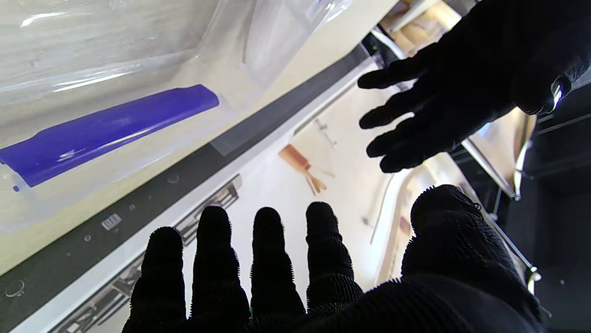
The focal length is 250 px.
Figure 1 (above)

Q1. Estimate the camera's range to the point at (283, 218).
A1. Approx. 587 mm.

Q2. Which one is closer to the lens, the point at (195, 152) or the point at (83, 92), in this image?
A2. The point at (83, 92).

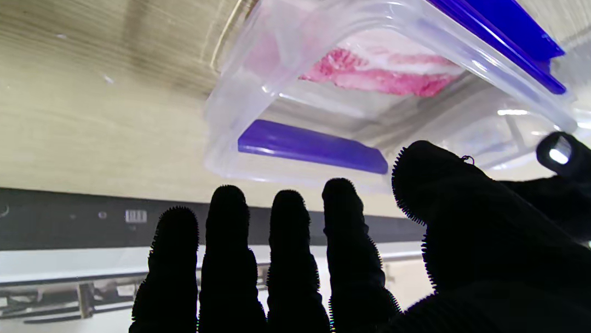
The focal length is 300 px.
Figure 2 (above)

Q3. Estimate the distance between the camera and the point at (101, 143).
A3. Approx. 271 mm.

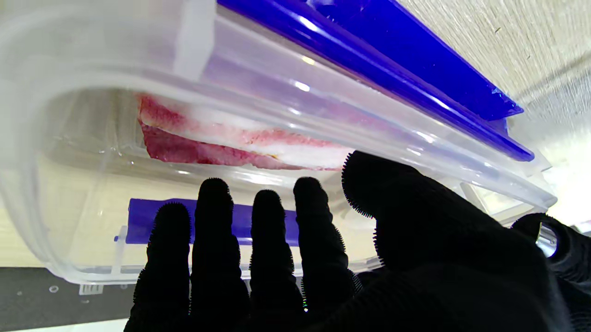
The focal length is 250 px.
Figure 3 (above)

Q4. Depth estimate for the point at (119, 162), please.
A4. Approx. 151 mm.

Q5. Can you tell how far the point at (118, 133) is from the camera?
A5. Approx. 132 mm.

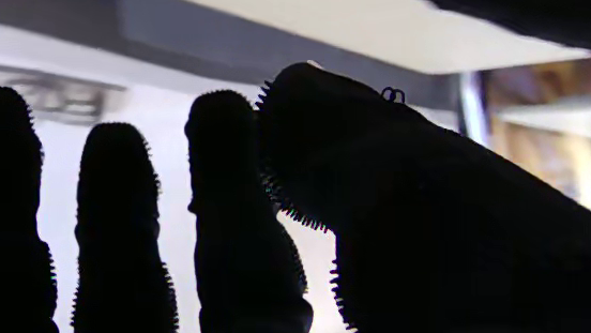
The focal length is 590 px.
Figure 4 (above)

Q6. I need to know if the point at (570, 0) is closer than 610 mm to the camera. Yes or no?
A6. Yes.

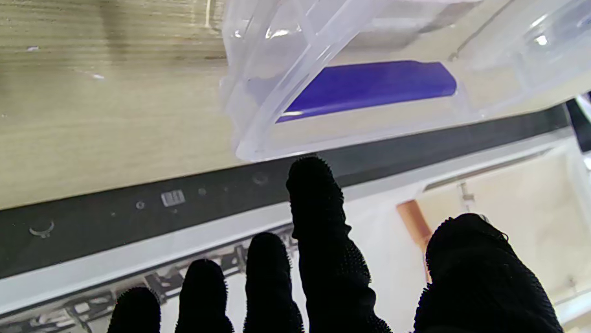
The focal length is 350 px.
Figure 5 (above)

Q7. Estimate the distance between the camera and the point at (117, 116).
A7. Approx. 242 mm.

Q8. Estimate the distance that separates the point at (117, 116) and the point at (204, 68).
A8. Approx. 74 mm.

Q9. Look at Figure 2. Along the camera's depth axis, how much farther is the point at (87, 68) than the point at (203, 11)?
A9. Approx. 29 mm.

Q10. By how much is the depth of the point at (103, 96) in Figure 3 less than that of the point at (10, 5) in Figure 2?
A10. 31 mm.

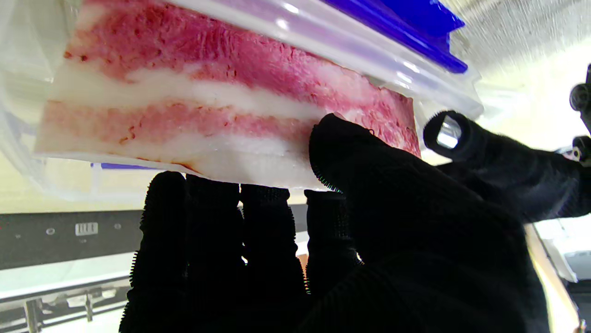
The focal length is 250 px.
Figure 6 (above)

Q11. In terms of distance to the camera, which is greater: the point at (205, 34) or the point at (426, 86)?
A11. The point at (426, 86).

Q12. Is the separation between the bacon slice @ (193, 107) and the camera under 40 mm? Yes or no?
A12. No.

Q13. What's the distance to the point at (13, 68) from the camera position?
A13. Approx. 128 mm.

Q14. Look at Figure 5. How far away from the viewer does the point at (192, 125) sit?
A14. Approx. 300 mm.

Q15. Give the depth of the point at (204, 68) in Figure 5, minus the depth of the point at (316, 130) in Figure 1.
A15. -523 mm.

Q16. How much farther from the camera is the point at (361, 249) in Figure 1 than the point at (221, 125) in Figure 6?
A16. 569 mm.

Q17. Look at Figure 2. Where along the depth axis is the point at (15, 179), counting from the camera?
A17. Approx. 325 mm.

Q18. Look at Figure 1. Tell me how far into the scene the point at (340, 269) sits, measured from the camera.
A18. Approx. 110 mm.

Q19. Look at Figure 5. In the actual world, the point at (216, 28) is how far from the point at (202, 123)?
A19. Approx. 128 mm.

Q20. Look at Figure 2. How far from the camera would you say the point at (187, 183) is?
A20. Approx. 386 mm.

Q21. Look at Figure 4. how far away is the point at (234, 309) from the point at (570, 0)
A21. Approx. 243 mm.

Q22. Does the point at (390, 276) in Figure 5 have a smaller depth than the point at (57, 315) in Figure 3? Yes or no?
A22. No.

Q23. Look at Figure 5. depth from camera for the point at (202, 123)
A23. Approx. 302 mm.

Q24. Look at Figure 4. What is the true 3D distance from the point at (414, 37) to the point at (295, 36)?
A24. Approx. 150 mm.

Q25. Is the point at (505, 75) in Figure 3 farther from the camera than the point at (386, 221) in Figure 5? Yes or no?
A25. No.

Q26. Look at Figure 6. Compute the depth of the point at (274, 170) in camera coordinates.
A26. Approx. 99 mm.

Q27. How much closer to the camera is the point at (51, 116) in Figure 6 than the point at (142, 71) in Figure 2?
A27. 115 mm.

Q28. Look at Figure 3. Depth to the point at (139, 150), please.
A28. Approx. 146 mm.

